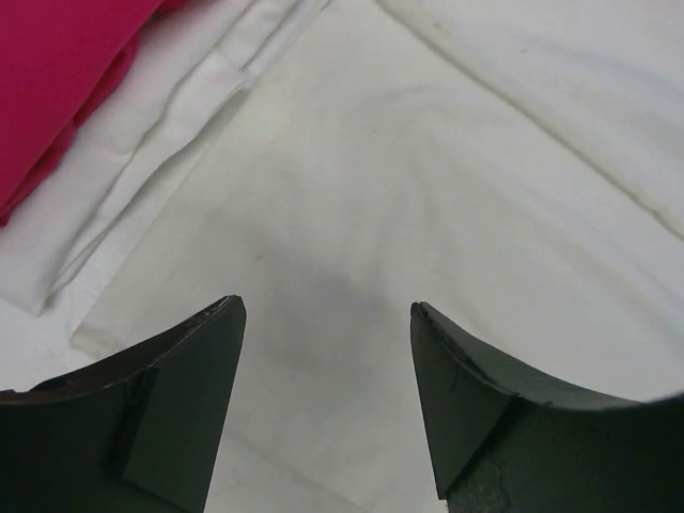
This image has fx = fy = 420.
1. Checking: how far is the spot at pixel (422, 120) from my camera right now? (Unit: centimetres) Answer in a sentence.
Its depth is about 22.0 centimetres.
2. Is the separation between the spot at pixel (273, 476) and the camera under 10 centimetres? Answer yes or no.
no
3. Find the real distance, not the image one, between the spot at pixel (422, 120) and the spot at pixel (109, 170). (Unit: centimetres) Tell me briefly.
Around 15.2 centimetres.
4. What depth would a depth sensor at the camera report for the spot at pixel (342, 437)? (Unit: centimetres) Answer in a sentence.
Its depth is about 22.9 centimetres.
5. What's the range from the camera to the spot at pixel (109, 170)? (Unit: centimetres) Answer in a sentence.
It's 17.9 centimetres away.
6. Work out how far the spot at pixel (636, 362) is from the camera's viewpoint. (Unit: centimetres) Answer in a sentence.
The depth is 26.1 centimetres.
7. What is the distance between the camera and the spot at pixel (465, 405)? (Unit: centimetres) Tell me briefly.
Somewhere near 8.5 centimetres.
